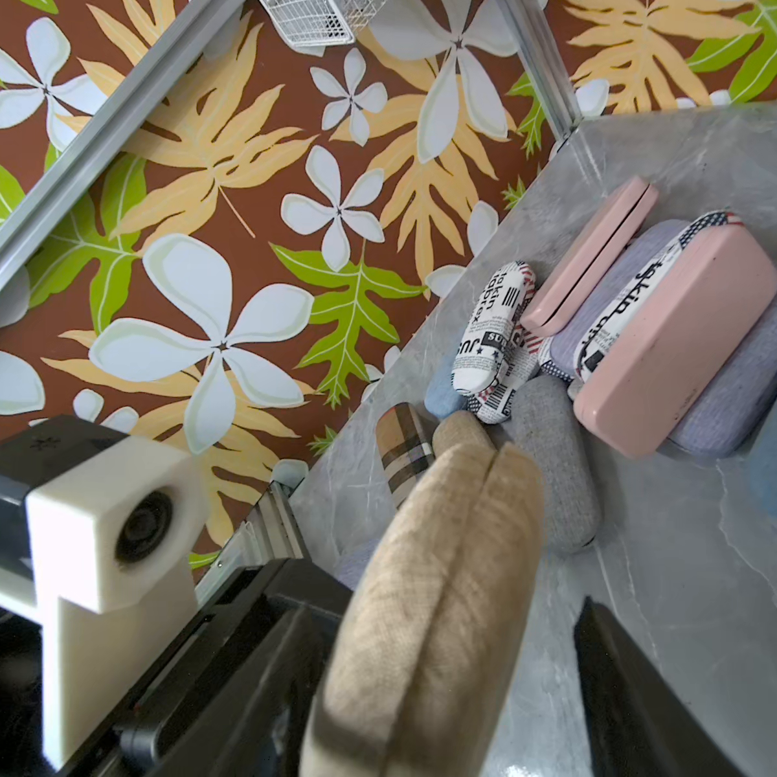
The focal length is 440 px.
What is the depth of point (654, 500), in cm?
34.8
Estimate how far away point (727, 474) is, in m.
0.33
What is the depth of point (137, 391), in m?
0.55
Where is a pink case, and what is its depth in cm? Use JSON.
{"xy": [680, 338], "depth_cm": 30.7}
